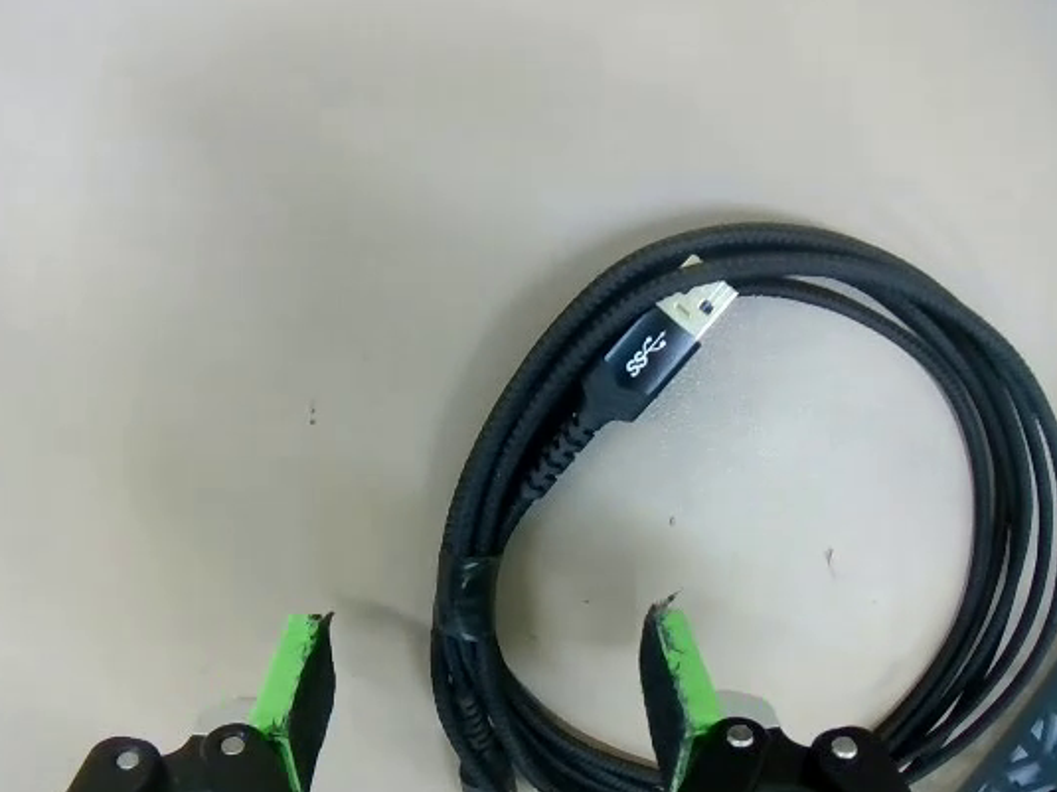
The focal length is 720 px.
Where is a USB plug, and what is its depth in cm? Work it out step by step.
Position in the image: (629, 376)
Opposite edges: (584, 425), (717, 282)
Span in pixels = √((717 − 584)² + (425 − 282)²) = 195 px
Physical span ≈ 3.8 cm
Depth = focal length × physical span / span in pixels = 720 × 3.8 / 195 = 14.0 cm
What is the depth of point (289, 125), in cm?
13.4
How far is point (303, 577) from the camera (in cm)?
16.2
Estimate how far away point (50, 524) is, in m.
0.16
